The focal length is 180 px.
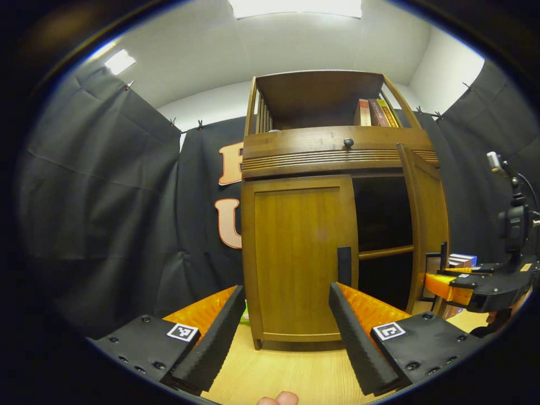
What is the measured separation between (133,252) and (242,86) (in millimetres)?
2312

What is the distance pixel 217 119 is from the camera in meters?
1.324

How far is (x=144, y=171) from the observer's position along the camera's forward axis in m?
0.798

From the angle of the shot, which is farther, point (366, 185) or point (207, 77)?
point (207, 77)

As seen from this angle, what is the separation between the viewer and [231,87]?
1.891 meters

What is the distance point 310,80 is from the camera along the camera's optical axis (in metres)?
0.620

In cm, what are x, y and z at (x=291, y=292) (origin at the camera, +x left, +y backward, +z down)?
(-4.8, -38.2, 24.5)

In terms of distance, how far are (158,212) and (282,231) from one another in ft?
2.620

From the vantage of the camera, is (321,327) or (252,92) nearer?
(321,327)

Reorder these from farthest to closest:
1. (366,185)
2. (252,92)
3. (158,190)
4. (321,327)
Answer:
(158,190), (252,92), (366,185), (321,327)

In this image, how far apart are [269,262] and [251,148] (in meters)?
0.350

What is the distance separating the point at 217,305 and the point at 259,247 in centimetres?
31.5

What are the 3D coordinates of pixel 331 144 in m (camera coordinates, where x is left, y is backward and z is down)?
(-0.160, -0.437, -0.177)

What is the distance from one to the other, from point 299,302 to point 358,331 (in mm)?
366

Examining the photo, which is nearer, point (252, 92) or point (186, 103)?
point (252, 92)

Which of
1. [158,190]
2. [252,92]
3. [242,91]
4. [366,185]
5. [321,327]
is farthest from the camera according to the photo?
[242,91]

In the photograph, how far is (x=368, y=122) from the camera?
555mm

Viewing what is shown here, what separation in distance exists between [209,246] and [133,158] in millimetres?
739

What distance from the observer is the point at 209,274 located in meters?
1.017

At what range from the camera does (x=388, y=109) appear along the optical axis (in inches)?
21.19

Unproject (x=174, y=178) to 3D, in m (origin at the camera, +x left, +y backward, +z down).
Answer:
(0.638, -1.074, -0.185)

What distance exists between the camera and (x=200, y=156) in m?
1.189

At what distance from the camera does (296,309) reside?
1.218 ft
